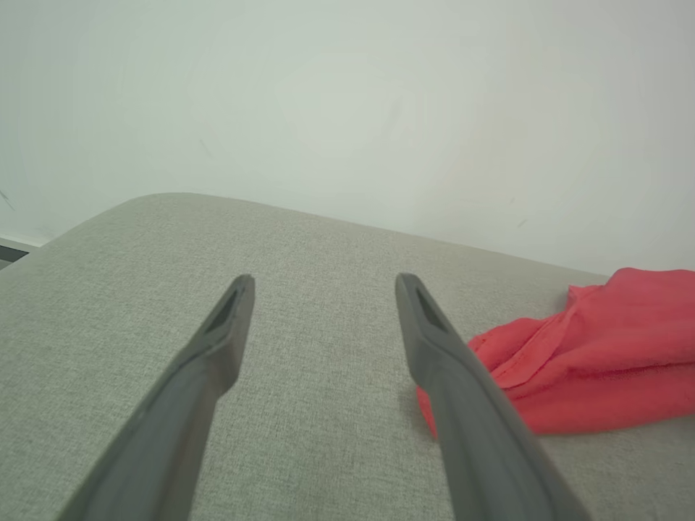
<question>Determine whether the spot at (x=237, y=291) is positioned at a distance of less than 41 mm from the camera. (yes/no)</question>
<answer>no</answer>
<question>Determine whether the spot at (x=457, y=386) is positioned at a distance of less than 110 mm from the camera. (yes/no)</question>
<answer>yes</answer>
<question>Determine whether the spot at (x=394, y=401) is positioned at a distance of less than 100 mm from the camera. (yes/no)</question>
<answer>no</answer>
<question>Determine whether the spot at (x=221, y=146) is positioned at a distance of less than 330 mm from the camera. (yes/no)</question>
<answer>no</answer>
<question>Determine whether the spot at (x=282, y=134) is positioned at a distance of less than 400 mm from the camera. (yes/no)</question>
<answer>no</answer>
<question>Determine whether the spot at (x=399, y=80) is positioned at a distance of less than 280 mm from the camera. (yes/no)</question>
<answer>no</answer>
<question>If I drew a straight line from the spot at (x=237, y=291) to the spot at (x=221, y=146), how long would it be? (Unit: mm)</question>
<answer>563</answer>
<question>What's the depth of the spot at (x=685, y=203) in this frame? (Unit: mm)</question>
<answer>585</answer>
